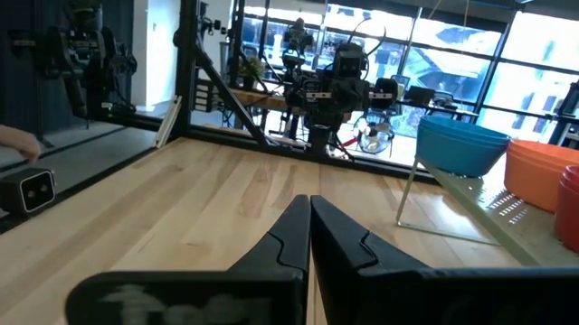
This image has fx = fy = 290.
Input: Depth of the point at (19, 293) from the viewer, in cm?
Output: Its depth is about 26.9cm.
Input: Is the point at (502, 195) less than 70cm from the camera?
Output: yes
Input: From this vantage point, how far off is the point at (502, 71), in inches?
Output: About 171.2in from the camera.
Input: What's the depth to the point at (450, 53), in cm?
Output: Somewhere near 435.9cm.
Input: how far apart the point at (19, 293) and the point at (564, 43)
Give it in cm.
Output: Around 604.4cm, point to point.
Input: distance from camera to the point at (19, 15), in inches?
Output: Depth: 91.9in.
